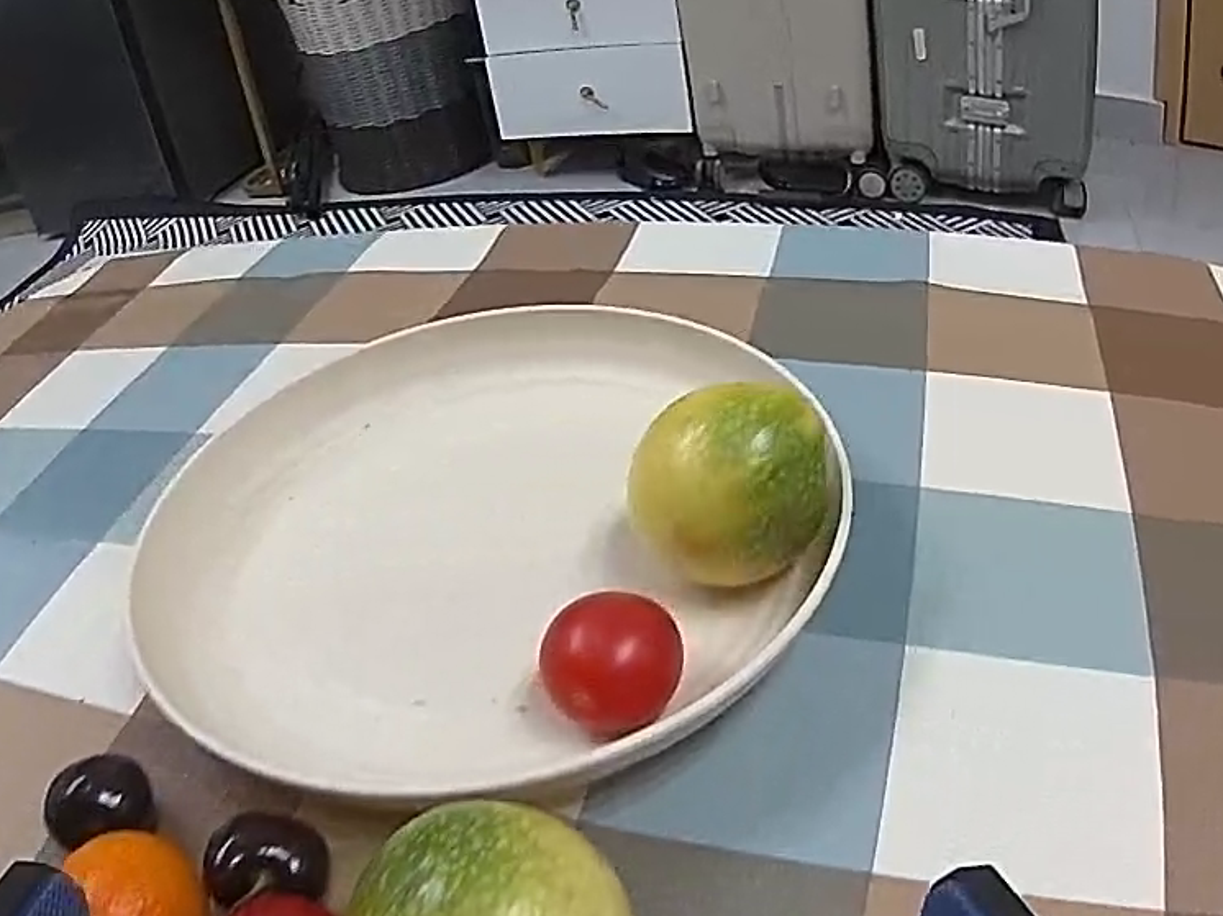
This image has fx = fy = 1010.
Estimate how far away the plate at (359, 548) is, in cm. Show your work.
True size ≈ 23.3 cm
Edges: (131, 576), (849, 537)
Apparent size = √((849 - 131)² + (576 - 537)²) = 719 px
Depth = focal length × true size / apparent size = 1010 × 23.3 / 719 = 32.7 cm
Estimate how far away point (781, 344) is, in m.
0.405
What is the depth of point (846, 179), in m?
1.749
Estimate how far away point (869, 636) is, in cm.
28.4
